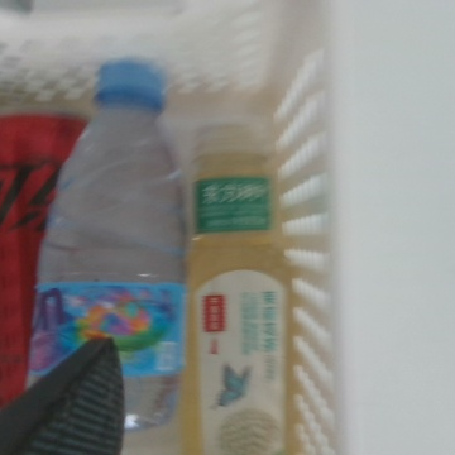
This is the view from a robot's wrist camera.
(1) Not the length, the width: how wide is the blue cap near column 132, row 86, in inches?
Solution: 1.1 in
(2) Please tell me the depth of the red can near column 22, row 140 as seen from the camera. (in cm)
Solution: 27.0 cm
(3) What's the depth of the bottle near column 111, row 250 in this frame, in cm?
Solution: 22.5 cm
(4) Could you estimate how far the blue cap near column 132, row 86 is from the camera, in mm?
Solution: 251 mm
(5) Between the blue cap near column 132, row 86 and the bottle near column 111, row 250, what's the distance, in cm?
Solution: 7.5 cm
